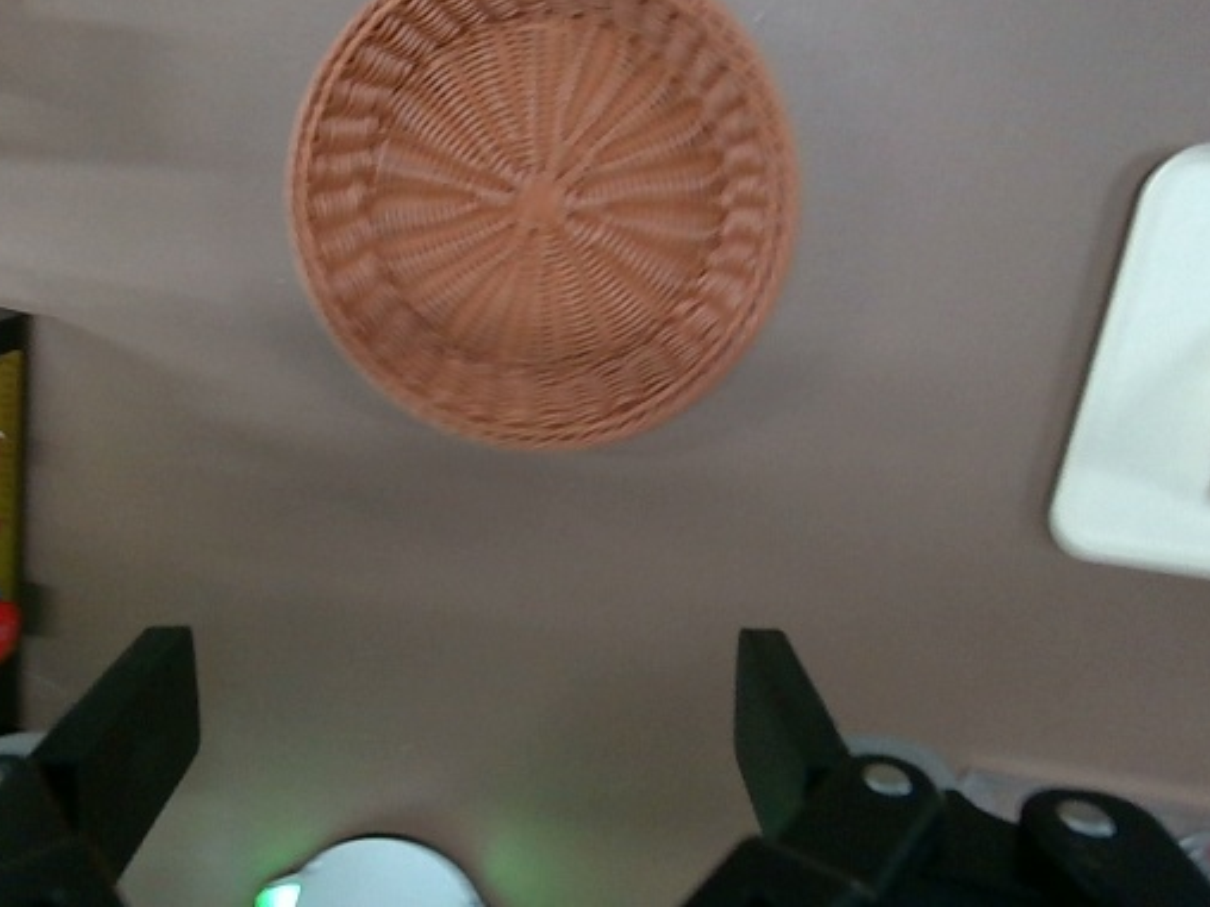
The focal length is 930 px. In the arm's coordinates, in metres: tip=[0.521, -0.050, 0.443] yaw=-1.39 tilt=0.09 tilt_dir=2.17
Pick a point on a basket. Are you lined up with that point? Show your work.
Basket: pixel (544, 155)
Where the gripper would land: (574, 293)
Offset right in the picture: about -0.018 m
Offset up in the picture: about 0.086 m
Picture right, in the arm's axes = (cos(yaw), sin(yaw)) = (cos(-1.39), sin(-1.39)) = (0.180, -0.984)
Picture up, in the arm's axes = (-sin(yaw), cos(yaw)) = (0.984, 0.180)
Move = offset right * picture right + offset up * picture up = -0.018 * (0.180, -0.984) + 0.086 * (0.984, 0.180) = (0.081, 0.033) m
Target = tip + move = (0.521, -0.050) + (0.081, 0.033) = (0.602, -0.017) m
Length of the move = sqrt(0.081^2 + 0.033^2) = 0.087 m
Lined up (within 0.02 m)? 0.087 >= 0.02, so no
